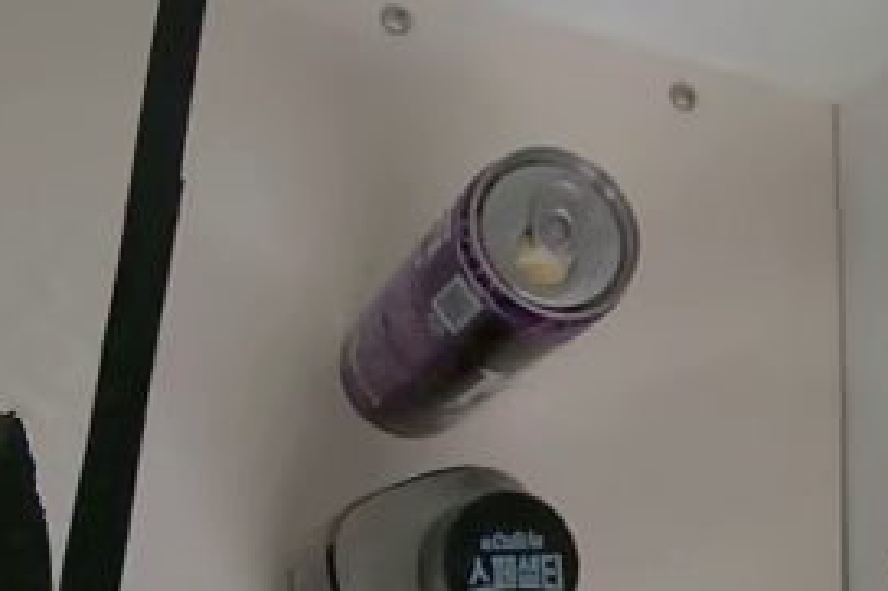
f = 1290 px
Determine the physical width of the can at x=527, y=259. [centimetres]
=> It measures about 5.1 centimetres.
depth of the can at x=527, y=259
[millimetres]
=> I'd estimate 375 millimetres.
